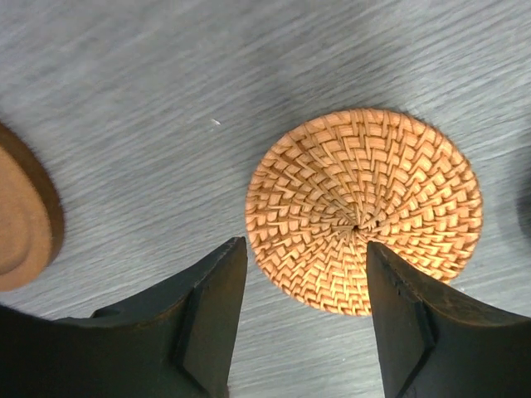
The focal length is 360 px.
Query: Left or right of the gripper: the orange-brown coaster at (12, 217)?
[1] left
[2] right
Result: 1
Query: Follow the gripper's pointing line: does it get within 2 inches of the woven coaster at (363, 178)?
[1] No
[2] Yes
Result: 2
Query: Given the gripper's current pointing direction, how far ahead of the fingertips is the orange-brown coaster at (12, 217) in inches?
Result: 0.9 inches.
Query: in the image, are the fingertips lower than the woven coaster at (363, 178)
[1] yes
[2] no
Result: 1
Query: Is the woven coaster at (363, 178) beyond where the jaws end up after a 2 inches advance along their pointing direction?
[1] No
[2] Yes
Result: 1
